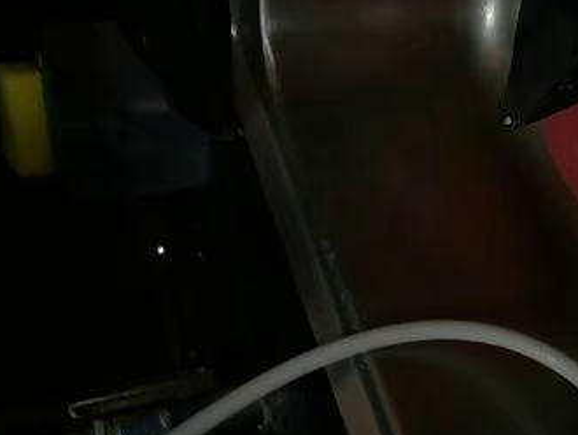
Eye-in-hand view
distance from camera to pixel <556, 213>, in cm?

45.6 cm

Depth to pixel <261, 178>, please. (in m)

0.467 m

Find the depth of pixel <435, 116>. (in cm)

48.1 cm

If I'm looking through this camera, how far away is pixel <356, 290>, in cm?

40.9 cm

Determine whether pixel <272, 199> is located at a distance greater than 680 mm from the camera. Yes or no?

no

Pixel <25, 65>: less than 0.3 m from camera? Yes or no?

no

